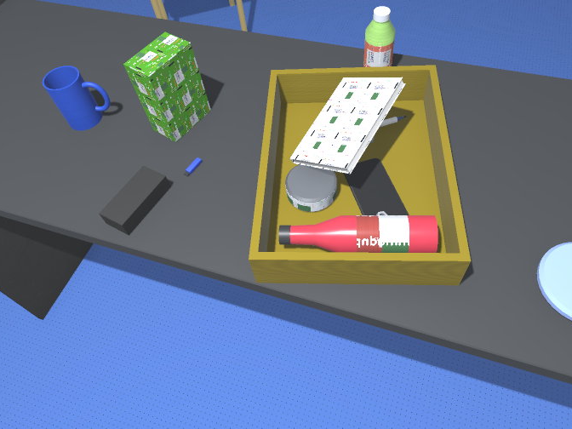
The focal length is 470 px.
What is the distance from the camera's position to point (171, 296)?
5.429 ft

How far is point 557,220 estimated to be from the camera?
72.4cm

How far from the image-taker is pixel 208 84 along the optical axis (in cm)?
97.9

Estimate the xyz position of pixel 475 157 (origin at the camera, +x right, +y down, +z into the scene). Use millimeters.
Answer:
(330, -99, 808)

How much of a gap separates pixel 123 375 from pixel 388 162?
116.2cm

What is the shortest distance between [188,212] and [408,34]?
1960 mm

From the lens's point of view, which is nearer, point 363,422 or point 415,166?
point 415,166

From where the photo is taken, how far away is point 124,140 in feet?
2.982

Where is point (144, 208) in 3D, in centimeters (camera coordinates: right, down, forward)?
(-23.8, -1.1, 79.0)

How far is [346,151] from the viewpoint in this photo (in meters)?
0.718

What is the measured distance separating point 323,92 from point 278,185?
217 millimetres

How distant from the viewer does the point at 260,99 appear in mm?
940

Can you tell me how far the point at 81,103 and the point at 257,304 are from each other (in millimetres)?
931

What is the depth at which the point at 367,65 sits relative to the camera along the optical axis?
92.4cm

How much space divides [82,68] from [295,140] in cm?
53.9

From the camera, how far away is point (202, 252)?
2.468ft

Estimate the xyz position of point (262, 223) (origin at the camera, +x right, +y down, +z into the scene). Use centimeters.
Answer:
(-3.5, 1.3, 69.6)

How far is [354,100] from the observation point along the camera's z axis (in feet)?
2.553

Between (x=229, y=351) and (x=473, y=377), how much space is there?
76.4 cm
